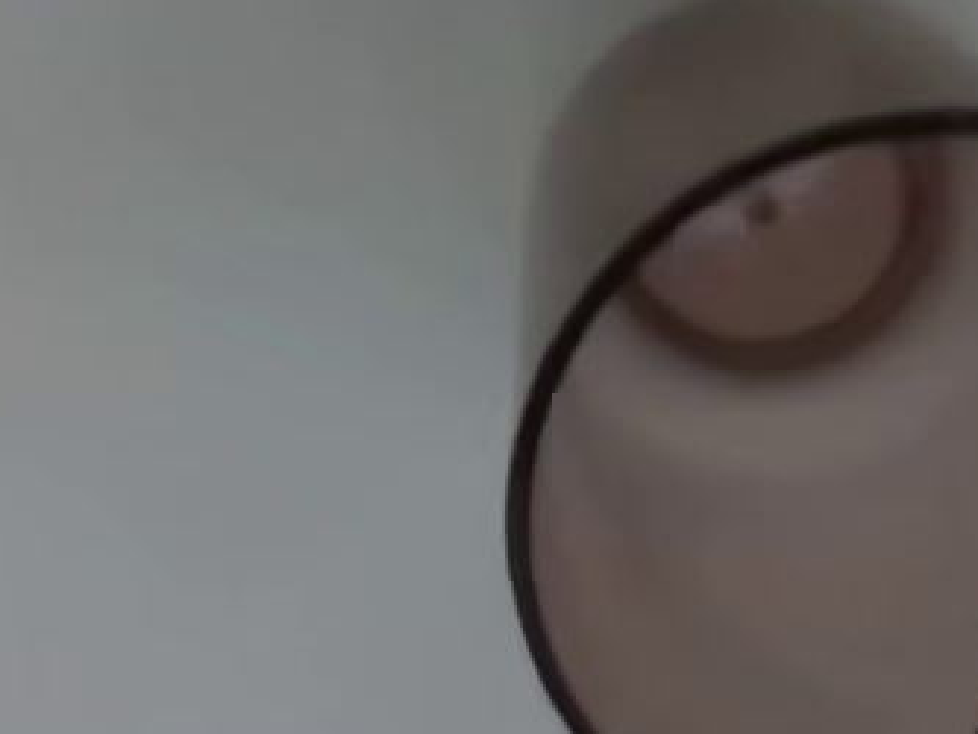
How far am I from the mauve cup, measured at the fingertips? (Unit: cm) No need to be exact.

15 centimetres

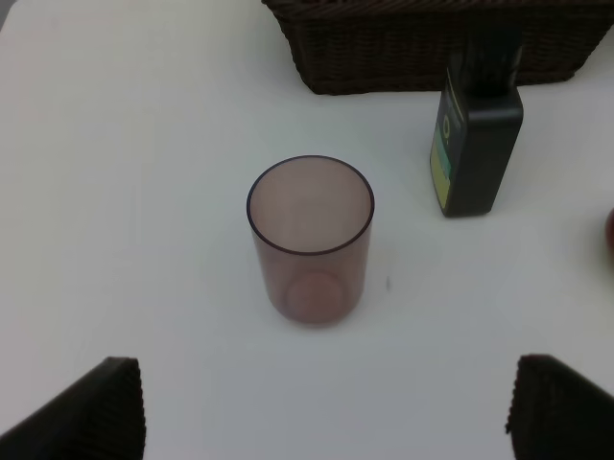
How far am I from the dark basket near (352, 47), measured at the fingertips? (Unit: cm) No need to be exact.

39 centimetres

